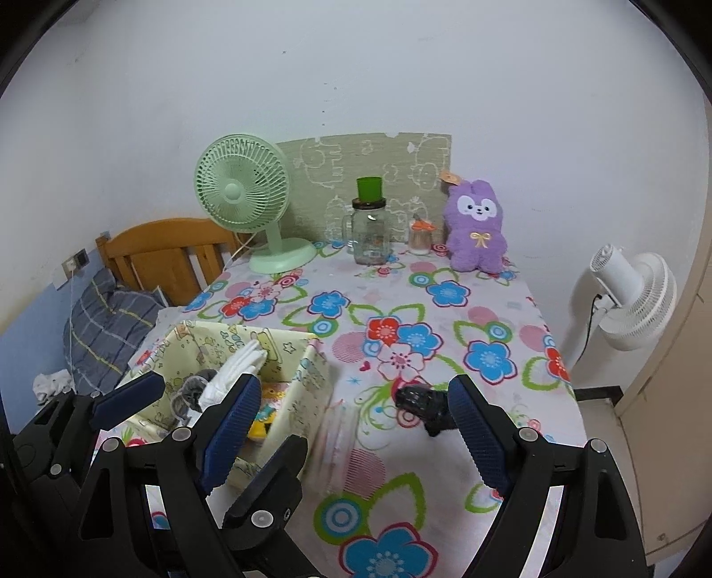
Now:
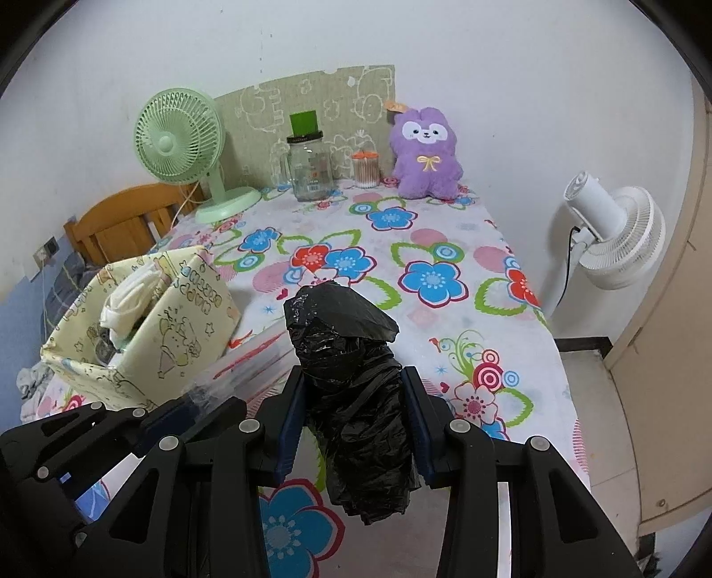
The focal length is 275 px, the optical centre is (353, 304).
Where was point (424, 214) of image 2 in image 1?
[476, 290]
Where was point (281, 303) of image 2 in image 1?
[365, 375]
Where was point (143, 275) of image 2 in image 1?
[251, 356]
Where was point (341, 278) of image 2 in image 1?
[415, 354]
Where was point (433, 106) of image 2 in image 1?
[483, 179]
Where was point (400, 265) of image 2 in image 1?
[463, 344]
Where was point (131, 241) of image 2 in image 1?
[170, 271]
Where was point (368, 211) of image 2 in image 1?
[427, 283]
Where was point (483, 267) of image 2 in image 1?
[527, 347]
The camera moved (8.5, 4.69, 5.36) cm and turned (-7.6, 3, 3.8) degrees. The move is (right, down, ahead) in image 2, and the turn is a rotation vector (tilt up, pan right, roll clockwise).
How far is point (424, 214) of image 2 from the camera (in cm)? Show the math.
Same point in image 1: (476, 290)
Lens distortion: too large to triangulate
Estimated depth ≈ 44.2 cm
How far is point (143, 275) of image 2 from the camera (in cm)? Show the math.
Same point in image 1: (251, 356)
Lens distortion: too large to triangulate
Estimated depth ≈ 20.2 cm
